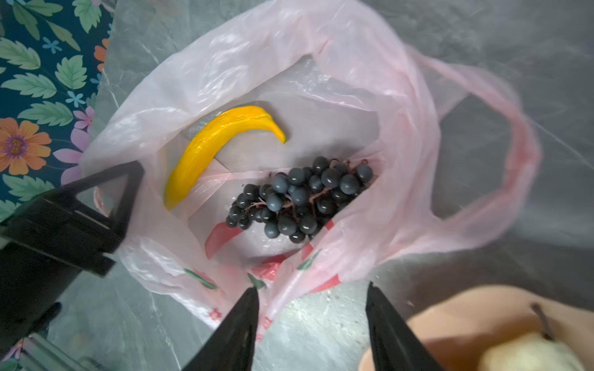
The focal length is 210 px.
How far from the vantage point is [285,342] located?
0.804 feet

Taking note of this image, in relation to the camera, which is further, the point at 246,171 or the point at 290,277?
the point at 246,171

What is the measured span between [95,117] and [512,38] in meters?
0.70

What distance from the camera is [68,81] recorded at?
0.48 metres

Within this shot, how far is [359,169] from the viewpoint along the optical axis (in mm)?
192

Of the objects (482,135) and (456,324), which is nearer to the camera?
(456,324)

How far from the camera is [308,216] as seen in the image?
197 mm

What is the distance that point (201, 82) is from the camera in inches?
9.28

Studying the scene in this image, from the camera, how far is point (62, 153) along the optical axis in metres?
0.48

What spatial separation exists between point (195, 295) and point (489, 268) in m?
0.27

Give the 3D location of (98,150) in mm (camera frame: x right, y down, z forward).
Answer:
(-223, -29, 219)

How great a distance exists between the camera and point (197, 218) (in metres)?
0.31

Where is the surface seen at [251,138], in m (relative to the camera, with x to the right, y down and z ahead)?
(-0.081, -0.055, 0.293)

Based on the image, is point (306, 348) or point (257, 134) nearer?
point (306, 348)

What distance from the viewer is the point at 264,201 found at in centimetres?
23.5

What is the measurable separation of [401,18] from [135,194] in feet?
1.15

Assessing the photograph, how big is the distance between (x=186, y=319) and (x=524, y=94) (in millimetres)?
473

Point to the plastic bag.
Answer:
[353, 64]
